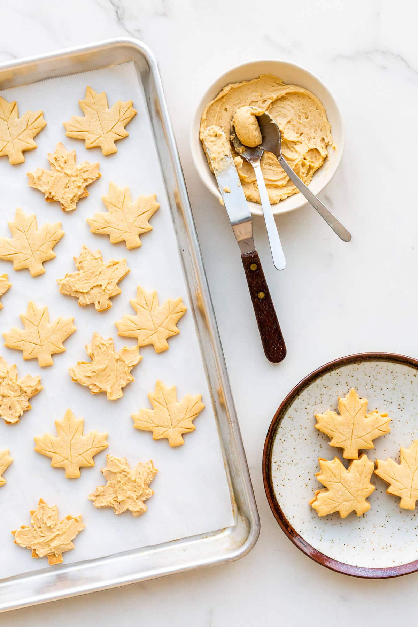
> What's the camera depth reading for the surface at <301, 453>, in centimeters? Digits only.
63.5
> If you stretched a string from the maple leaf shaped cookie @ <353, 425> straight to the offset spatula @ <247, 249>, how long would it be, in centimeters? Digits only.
18.7
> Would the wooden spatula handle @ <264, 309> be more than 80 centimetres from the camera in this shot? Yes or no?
No
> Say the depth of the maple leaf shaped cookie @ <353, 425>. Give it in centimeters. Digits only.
62.5
